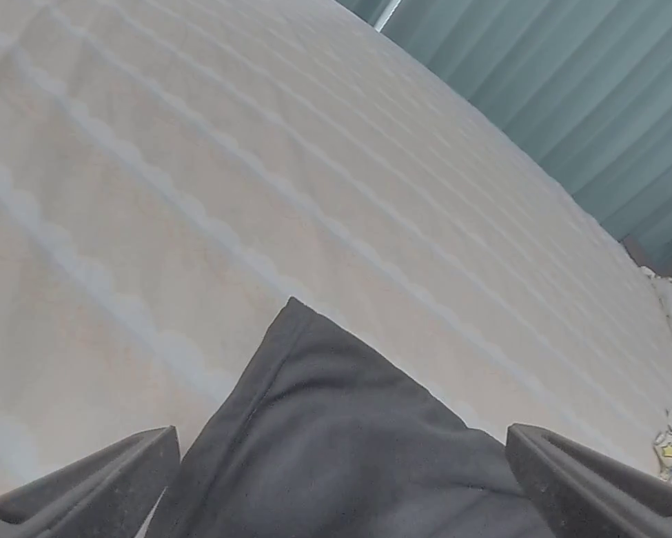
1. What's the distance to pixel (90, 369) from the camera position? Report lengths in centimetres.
Roughly 13.2 centimetres
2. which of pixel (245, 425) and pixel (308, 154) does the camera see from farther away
Pixel (308, 154)
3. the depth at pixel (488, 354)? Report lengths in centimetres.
Roughly 28.4 centimetres
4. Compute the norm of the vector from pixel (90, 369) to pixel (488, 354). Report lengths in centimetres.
Roughly 27.9 centimetres
